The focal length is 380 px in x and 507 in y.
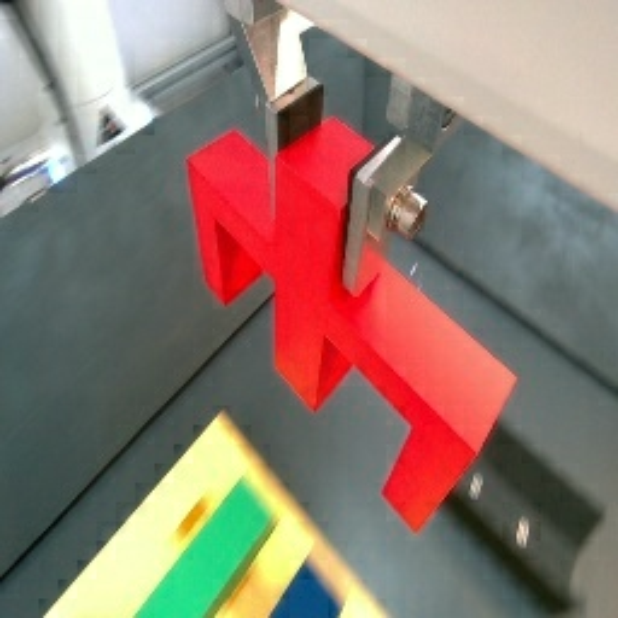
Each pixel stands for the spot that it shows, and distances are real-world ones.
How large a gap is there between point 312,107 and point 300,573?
25.1 cm

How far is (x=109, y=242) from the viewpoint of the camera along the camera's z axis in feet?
1.314

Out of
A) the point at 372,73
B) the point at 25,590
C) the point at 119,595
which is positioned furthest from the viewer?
the point at 372,73

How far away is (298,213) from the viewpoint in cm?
13.9

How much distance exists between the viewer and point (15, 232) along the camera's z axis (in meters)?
0.355

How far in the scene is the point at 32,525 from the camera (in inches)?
14.23

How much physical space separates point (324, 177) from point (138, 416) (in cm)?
36.3

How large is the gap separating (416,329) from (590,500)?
1.091 feet

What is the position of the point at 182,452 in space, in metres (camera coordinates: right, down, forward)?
(-0.131, 0.116, 0.412)

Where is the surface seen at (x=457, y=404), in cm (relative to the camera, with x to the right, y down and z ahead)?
(5.3, 2.4, 12.9)

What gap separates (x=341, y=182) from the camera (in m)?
0.129

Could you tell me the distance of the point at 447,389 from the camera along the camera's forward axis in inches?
5.17

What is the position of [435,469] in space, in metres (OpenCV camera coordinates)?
(0.050, 0.044, 0.141)

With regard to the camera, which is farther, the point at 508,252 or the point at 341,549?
the point at 508,252

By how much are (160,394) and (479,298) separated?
423 mm

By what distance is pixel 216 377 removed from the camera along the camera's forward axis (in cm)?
45.7

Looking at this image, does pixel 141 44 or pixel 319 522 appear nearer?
pixel 319 522

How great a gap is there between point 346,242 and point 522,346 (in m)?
0.440

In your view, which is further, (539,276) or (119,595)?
(539,276)

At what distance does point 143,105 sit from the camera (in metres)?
0.638

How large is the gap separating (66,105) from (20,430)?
0.293 m

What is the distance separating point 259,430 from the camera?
1.393 feet

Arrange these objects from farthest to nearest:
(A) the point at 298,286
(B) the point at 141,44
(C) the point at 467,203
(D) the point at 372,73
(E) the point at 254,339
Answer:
(B) the point at 141,44, (D) the point at 372,73, (C) the point at 467,203, (E) the point at 254,339, (A) the point at 298,286
